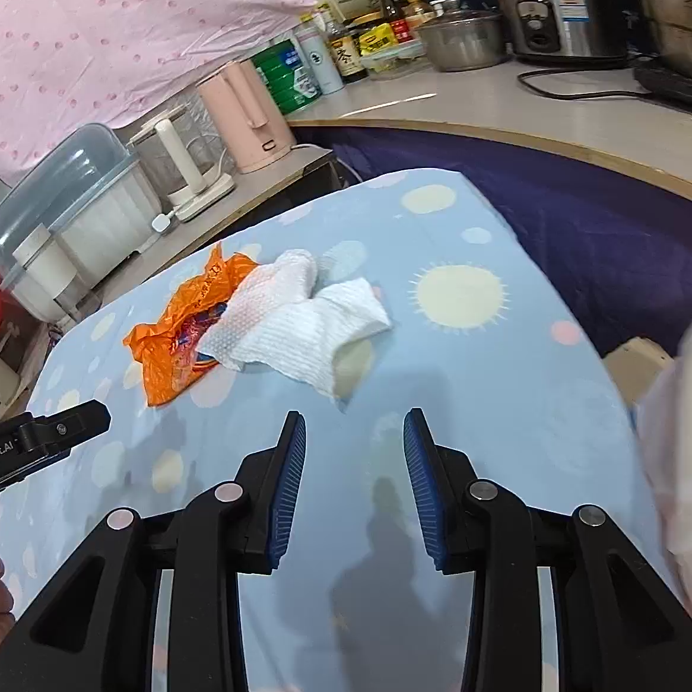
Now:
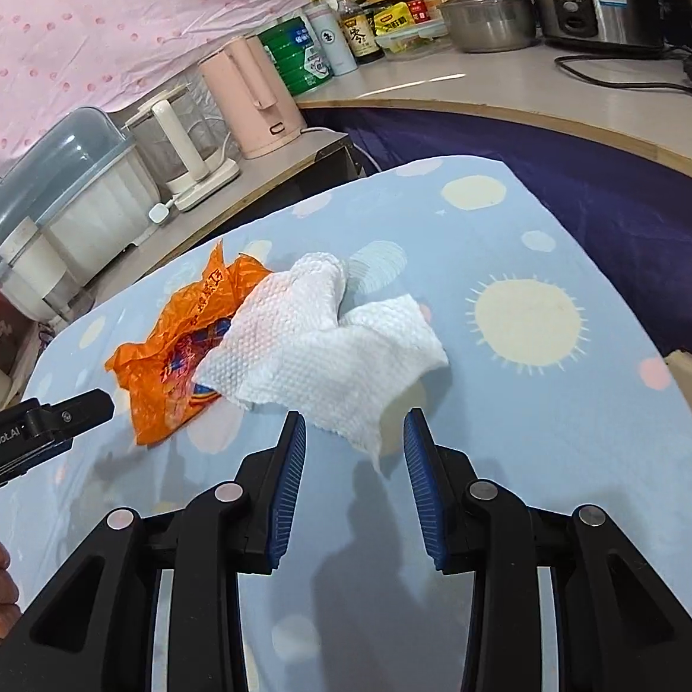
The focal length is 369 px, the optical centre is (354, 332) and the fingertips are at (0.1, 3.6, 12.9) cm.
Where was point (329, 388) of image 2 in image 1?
[299, 345]
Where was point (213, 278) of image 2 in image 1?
[213, 269]
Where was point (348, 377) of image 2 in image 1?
[313, 336]
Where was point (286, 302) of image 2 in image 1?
[271, 288]
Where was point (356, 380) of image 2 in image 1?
[319, 338]
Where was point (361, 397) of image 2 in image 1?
[322, 350]
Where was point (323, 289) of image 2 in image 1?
[298, 275]
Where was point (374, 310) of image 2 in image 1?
[336, 290]
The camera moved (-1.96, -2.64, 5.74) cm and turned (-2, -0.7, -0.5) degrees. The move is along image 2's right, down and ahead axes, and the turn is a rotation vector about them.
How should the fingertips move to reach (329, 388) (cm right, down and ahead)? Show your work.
Match in image 1: (299, 345)
Lens distortion: small
Corrected for the turn = (299, 345) rotated by (2, 0.7, 0.5) degrees = (304, 332)
Shift in y = 332 − 388 = -56 px
Pixels from centre = 332 − 332 = 0 px
Depth = (focal length × move down − pixels from centre × move ahead) / shift = (369 × (-2.64) − 0 × 5.74) / (-56) = (-974.16 − 0) / (-56) = -974.16 / (-56) = 17.4 cm
Right of the camera = (x − centre x) × depth / focal length = (329 − 354) × 17.4 / 369 = -1.2 cm
Down from the camera = (y − centre y) × depth / focal length = (388 − 332) × 17.4 / 369 = 2.6 cm
From the fingertips = (right, down, depth) − fingertips = (-1.2, 2.6, 17.4) − (0.1, 3.6, 12.9) = (-1.3, -1.0, 4.5) cm
Between the fingers? no
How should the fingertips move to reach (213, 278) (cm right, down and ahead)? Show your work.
Match in image 1: (213, 269)
Lens distortion: too large to triangulate
Depth by eye ≈ 22.3 cm
Right of the camera ≈ -9.0 cm
Down from the camera ≈ -3.5 cm
From the fingertips = (right, down, depth) − fingertips = (-9.0, -3.5, 22.3) − (0.1, 3.6, 12.9) = (-9.1, -7.1, 9.4) cm
Between the fingers? no
